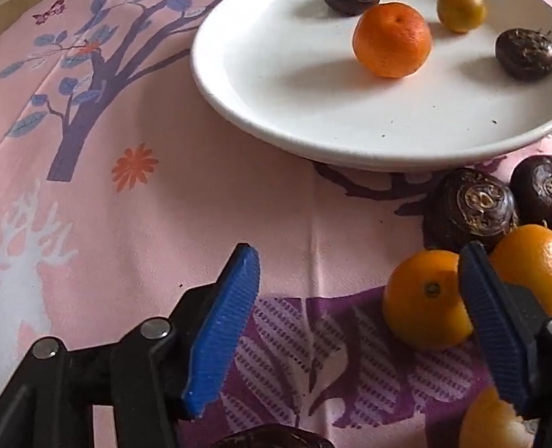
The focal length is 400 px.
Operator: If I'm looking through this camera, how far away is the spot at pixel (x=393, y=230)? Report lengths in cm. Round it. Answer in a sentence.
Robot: Seen from the camera, the spot at pixel (x=393, y=230) lies at a depth of 17 centimeters.
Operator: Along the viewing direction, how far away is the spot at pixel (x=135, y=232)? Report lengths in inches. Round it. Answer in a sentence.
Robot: Relative to the camera, the spot at pixel (x=135, y=232) sits at a depth of 8 inches.
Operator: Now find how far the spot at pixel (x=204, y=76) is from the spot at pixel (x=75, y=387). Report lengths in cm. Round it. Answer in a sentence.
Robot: The spot at pixel (x=75, y=387) and the spot at pixel (x=204, y=76) are 17 centimeters apart.
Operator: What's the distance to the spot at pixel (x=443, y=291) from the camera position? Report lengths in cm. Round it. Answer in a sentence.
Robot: The distance from the camera to the spot at pixel (x=443, y=291) is 12 centimeters.
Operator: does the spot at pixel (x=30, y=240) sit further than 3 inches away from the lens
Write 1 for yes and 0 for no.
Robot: 1
